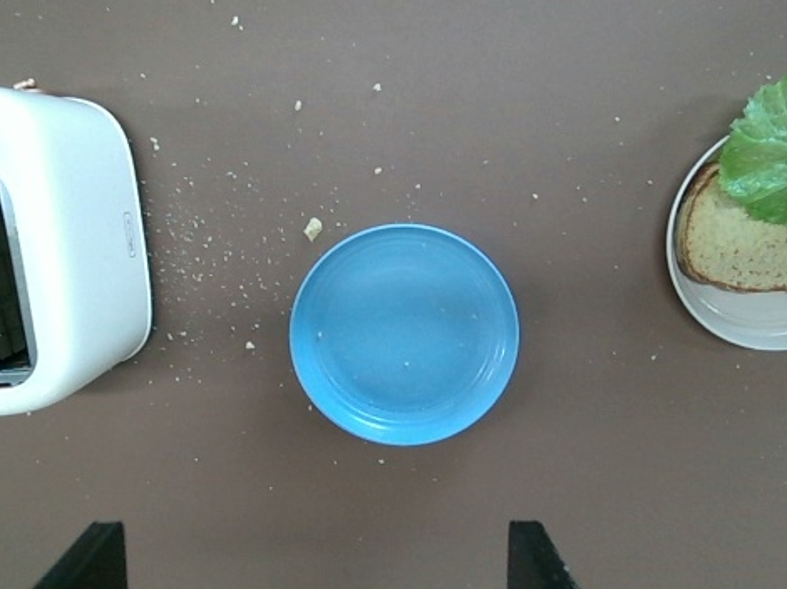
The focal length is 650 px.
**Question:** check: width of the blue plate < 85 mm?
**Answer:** no

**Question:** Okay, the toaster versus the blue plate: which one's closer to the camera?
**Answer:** toaster

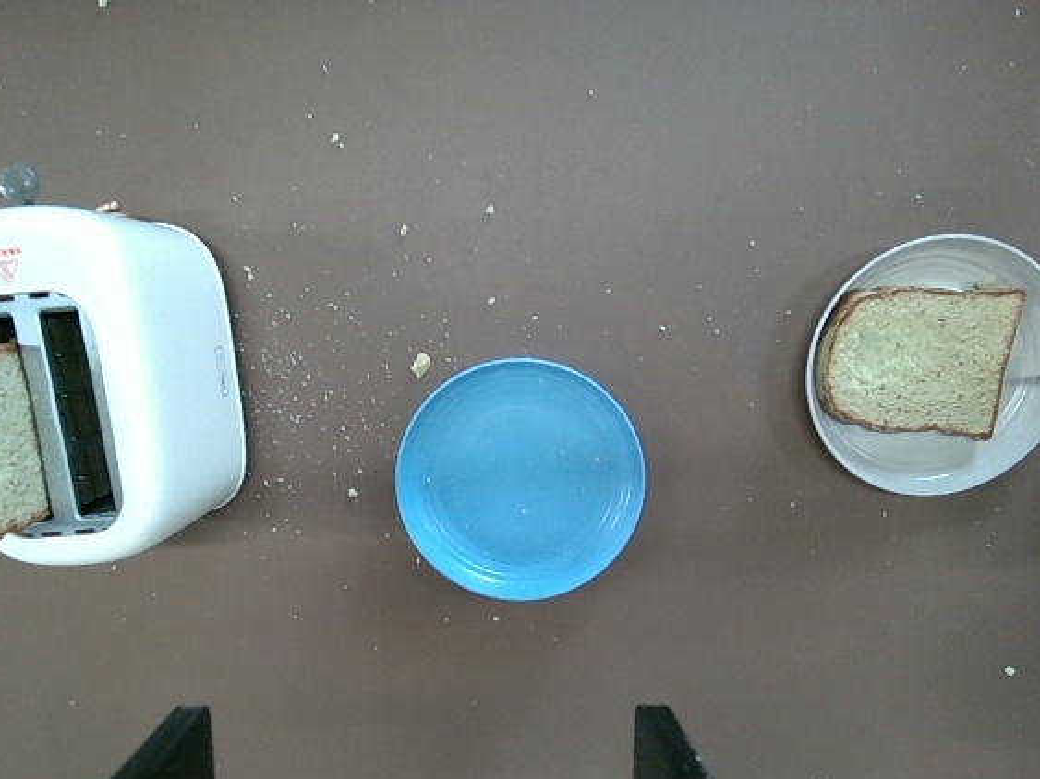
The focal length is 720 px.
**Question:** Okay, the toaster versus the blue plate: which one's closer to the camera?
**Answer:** toaster

